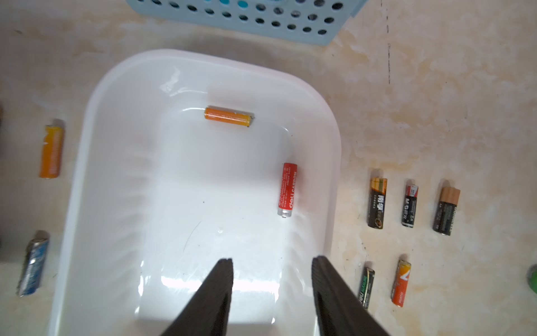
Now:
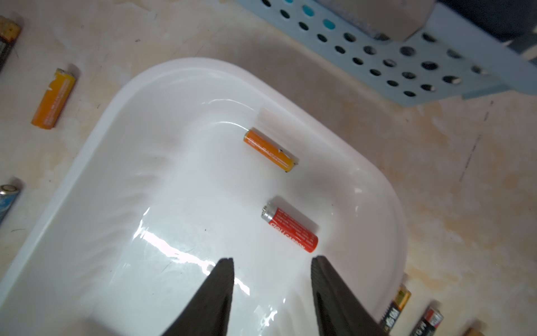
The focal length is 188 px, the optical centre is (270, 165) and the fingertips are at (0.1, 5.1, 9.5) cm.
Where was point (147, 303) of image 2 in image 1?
[181, 284]
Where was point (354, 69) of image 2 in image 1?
[277, 31]
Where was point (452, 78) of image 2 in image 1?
[338, 5]
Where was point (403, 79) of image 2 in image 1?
[311, 22]
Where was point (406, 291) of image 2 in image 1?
[383, 178]
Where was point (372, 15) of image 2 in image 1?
out of view
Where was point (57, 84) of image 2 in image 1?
[50, 137]
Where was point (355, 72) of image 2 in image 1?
[279, 34]
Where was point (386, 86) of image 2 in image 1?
[304, 34]
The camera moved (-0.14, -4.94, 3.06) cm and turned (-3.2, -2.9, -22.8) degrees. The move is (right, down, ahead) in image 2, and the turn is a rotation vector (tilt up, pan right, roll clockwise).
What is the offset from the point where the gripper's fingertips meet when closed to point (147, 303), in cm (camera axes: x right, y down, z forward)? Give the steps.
Match in image 1: (181, 284)
Lens distortion: small
With the camera's turn undone = (181, 284) rotated by (3.2, 2.9, 22.8) degrees = (160, 228)
Disparity in y = 228 - 303 = -75 px
Pixels from centre = 228 - 165 = 63 px
Depth = (focal length * move down - pixels from centre * move ahead) / disparity = (188 * (-4.94) - 63 * 3.06) / (-75) = (-928.72 - 192.78) / (-75) = -1121.5 / (-75) = 15.0 cm
Right of the camera: about -9.9 cm
Down from the camera: about 10.4 cm
From the fingertips = (right, down, depth) - fingertips = (-9.9, 10.4, 15.0) - (0.1, 5.1, 9.5) = (-10.0, 5.3, 5.5) cm
If I closed now, would that point be between the fingertips? no
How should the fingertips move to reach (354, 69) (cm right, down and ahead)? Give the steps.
Match in image 1: (277, 31)
Lens distortion: small, but non-square pixels can throw off triangulation
Depth by eye: about 14.9 cm
Right of the camera: about 6.7 cm
Down from the camera: about -7.1 cm
From the fingertips = (right, down, depth) - fingertips = (6.7, -7.1, 14.9) - (0.1, 5.1, 9.5) = (6.6, -12.2, 5.4) cm
If I closed now, would that point be between the fingertips? no
